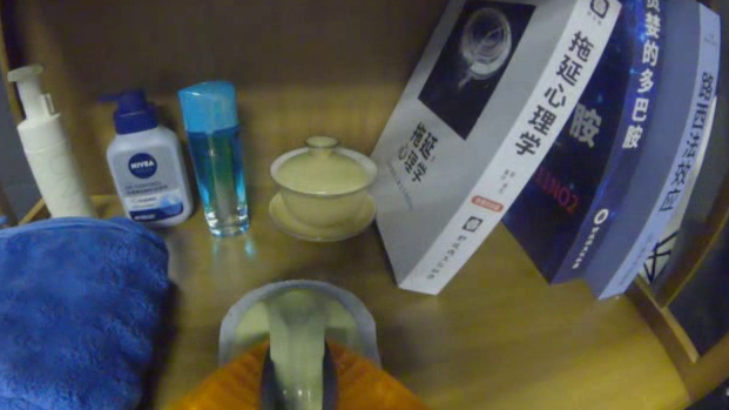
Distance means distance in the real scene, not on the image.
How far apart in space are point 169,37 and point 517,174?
293mm

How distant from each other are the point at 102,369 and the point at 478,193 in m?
0.22

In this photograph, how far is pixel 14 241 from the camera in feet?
0.58

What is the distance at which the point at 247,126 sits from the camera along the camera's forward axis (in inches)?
13.11

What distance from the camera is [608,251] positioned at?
245mm

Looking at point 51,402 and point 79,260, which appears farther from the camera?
point 79,260

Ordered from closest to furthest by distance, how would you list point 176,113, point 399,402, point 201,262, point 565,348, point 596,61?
1. point 399,402
2. point 596,61
3. point 565,348
4. point 201,262
5. point 176,113

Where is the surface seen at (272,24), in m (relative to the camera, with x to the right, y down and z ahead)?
(-0.070, -0.174, 0.281)

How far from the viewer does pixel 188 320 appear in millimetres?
219

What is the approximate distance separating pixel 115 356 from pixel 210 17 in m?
0.29

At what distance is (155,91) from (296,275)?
22.4 centimetres

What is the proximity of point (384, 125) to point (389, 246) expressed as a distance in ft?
0.48

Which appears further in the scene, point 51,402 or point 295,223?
point 295,223

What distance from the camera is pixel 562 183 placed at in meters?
0.25

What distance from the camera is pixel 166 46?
0.889 feet

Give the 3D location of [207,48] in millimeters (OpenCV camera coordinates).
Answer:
(-128, -154, 282)

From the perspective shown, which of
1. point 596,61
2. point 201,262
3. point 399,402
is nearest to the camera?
point 399,402

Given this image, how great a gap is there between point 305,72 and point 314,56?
0.057 ft

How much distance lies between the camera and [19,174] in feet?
0.83

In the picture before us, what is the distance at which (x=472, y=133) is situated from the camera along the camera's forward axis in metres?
0.23

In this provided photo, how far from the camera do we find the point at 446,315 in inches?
9.53

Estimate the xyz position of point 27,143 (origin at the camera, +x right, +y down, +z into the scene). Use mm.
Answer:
(-269, -58, 219)
